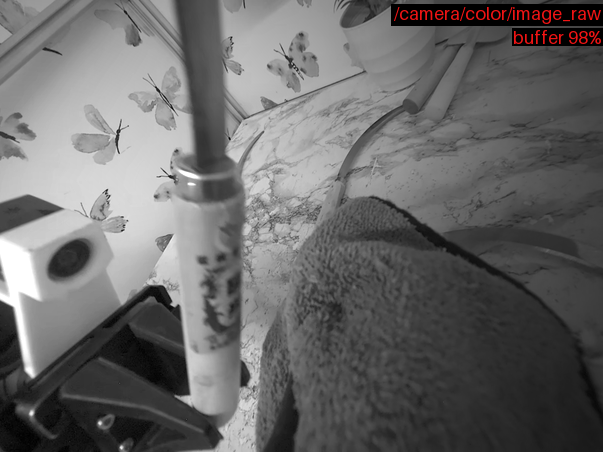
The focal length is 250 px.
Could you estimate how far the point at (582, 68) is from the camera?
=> Around 9.6 inches.
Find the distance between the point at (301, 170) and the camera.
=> Its depth is about 17.9 inches.
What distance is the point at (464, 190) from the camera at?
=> Roughly 10.1 inches.
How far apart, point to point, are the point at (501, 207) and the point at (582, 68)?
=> 6.6 inches or so.
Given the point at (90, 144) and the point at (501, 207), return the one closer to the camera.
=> The point at (501, 207), I think.
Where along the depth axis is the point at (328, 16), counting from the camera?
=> About 18.8 inches from the camera.
